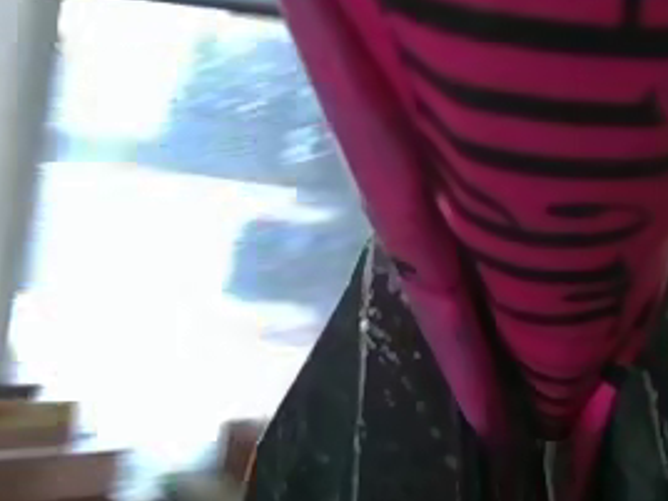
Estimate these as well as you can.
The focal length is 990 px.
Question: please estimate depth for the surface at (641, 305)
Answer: 6.0 centimetres.

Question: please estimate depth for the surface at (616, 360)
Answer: 6.4 centimetres.

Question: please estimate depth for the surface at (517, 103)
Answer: 5.3 centimetres.

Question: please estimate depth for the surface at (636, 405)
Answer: 6.4 centimetres.

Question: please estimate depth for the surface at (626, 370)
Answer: 6.5 centimetres.

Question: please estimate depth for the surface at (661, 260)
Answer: 5.6 centimetres.

